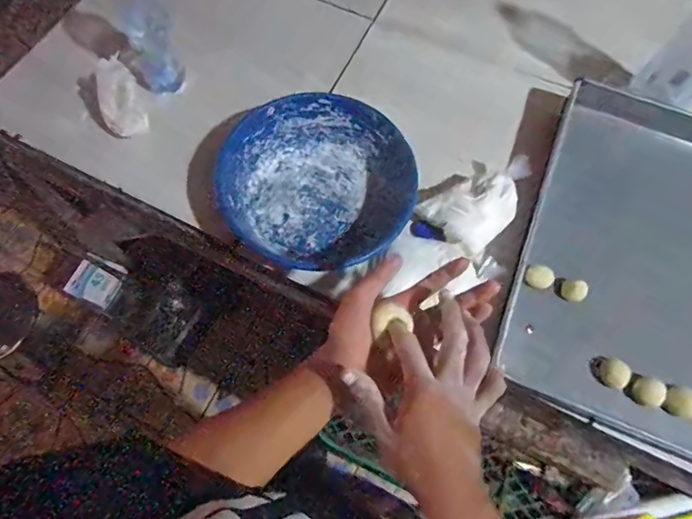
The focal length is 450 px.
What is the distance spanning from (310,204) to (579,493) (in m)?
0.573

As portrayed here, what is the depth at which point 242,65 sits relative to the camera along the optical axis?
74.1 centimetres

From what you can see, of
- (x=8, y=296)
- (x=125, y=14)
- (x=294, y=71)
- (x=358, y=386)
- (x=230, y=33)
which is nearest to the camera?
(x=358, y=386)

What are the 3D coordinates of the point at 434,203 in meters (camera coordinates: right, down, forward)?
(0.116, -0.076, 0.623)

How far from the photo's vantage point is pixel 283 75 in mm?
788

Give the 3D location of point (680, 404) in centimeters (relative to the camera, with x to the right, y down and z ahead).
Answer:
(39.0, 17.1, 58.2)

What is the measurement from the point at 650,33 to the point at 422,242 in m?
0.469

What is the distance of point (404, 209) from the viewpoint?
0.590m

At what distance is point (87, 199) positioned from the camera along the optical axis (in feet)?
1.868

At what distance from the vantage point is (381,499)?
449 mm

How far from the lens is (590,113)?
0.689 m

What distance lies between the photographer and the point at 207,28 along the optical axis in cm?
66.4

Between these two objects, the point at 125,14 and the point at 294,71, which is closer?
the point at 125,14

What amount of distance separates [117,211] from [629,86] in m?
0.781

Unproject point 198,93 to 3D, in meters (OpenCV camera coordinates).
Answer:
(-0.250, -0.281, 0.730)

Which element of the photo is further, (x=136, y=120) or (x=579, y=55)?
(x=579, y=55)

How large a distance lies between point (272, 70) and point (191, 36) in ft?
0.523

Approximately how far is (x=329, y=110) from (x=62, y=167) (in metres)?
0.370

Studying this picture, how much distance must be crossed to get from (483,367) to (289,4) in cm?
62.8

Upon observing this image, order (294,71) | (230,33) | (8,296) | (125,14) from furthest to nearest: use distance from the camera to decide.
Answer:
(294,71) → (230,33) → (125,14) → (8,296)

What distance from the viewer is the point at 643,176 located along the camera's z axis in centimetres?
67.6

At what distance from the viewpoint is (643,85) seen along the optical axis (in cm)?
70.3

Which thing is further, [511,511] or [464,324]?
[511,511]
